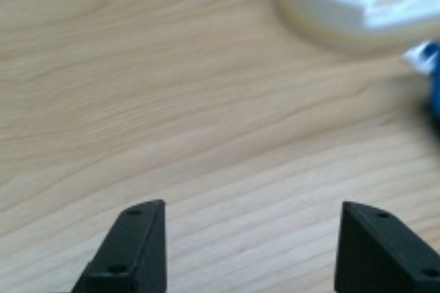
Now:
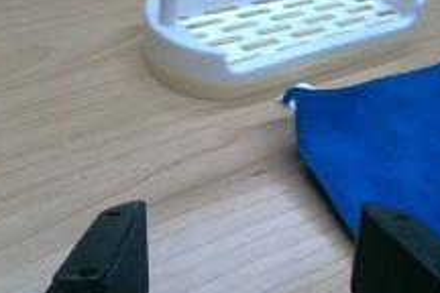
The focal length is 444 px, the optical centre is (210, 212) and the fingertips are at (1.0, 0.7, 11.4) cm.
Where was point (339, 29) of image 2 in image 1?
out of view
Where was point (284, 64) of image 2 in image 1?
[413, 21]
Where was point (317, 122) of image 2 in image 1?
out of view
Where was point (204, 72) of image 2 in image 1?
[341, 23]
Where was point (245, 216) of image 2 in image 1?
[379, 159]
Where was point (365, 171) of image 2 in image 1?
out of view
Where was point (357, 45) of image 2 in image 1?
out of view
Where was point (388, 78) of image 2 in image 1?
out of view
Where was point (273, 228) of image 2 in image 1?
[406, 172]
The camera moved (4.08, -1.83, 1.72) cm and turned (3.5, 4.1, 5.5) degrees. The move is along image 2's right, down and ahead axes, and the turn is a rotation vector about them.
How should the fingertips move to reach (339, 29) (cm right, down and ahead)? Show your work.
Same point in image 1: out of view, so can't triangulate
Estimated depth ≈ 24.0 cm
Right of the camera = (x - centre x) · depth / focal length = (339 - 210) · 24.0 / 444 = 7.0 cm
Down from the camera = (y - centre y) · depth / focal length = (29 - 212) · 24.0 / 444 = -9.9 cm
From the fingertips = (right, down, depth) - fingertips = (7.0, -9.9, 24.0) - (1.0, 0.7, 11.4) = (6.0, -10.6, 12.6) cm
Would the fingertips close on that exact spot? no
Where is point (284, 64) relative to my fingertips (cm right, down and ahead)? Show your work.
Same point in image 1: (413, 21)
Lens distortion: small
With the camera's turn undone = (413, 21) rotated by (-3.5, -4.1, -5.5) degrees = (355, 41)
Shift in x = 355 - 284 = 71 px
Pixels from centre = 355 - 210 = 145 px
Depth = (focal length · move right - pixels from centre · move ahead) / shift = (444 · 4.08 - 145 · 1.72) / 71 = (1811.52 - 249.4) / 71 = 1562.12 / 71 = 22.0 cm
Right of the camera = (x - centre x) · depth / focal length = (284 - 210) · 22.0 / 444 = 3.7 cm
Down from the camera = (y - centre y) · depth / focal length = (64 - 212) · 22.0 / 444 = -7.3 cm
From the fingertips = (right, down, depth) - fingertips = (3.7, -7.3, 22.0) - (1.0, 0.7, 11.4) = (2.7, -8.0, 10.6) cm
Would the fingertips close on that exact spot? no
